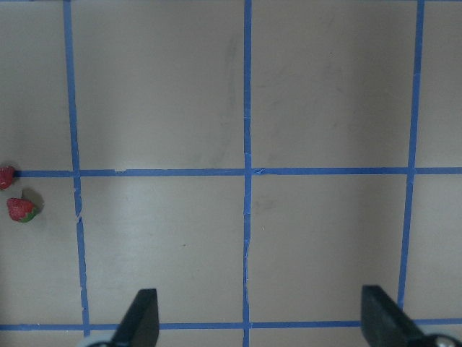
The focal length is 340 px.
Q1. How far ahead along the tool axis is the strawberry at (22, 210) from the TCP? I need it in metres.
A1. about 0.287 m

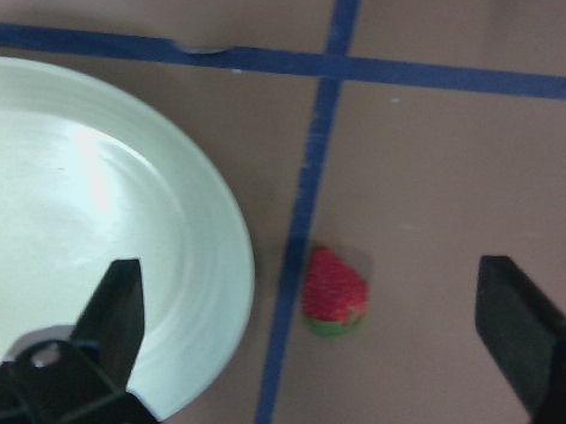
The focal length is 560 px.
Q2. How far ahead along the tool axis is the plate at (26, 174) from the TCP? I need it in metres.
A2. about 0.069 m

